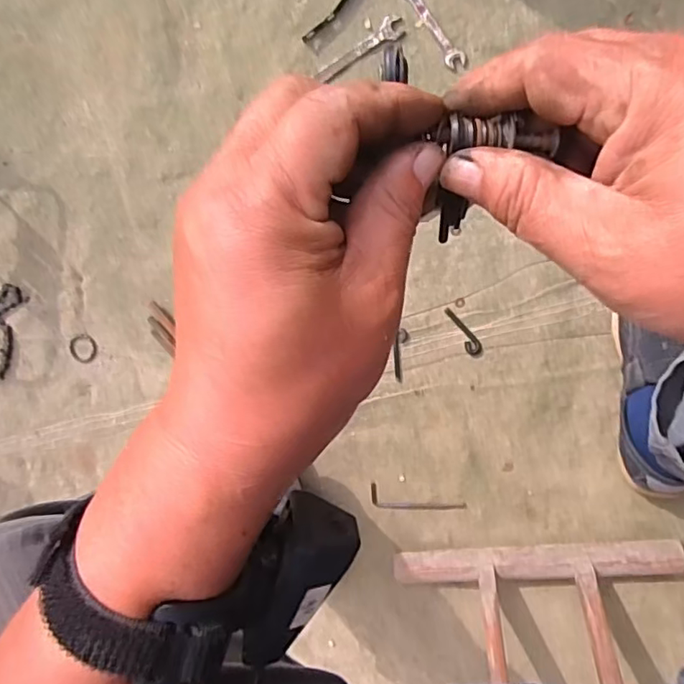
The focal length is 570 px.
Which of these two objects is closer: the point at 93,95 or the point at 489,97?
the point at 489,97

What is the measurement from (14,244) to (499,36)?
0.640 metres

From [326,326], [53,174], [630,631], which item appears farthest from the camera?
[53,174]

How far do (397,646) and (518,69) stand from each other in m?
0.718

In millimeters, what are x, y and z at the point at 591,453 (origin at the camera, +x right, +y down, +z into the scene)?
(292, 129, 668)

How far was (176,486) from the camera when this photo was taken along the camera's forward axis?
6.99 inches

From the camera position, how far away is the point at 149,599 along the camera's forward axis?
0.597 ft

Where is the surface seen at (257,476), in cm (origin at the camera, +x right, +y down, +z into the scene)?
(-2.6, 4.2, 17.8)

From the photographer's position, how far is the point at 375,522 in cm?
70.6

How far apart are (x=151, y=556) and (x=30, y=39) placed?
0.747 meters

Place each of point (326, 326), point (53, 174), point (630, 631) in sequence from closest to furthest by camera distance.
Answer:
point (326, 326)
point (630, 631)
point (53, 174)

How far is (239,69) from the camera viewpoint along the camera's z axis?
67.2 cm

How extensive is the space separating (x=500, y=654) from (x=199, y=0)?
81.3 cm

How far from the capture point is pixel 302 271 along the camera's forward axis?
158 mm

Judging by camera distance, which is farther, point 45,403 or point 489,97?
point 45,403

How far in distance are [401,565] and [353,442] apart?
0.156 metres

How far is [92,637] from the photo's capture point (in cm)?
18.3

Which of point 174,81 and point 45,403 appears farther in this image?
point 45,403

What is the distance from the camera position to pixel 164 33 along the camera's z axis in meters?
0.677

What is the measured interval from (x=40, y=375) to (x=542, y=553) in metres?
0.663

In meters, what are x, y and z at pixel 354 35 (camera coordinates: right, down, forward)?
(0.015, -0.358, 0.649)

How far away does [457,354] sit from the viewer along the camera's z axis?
677 millimetres

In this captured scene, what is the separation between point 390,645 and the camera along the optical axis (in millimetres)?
722
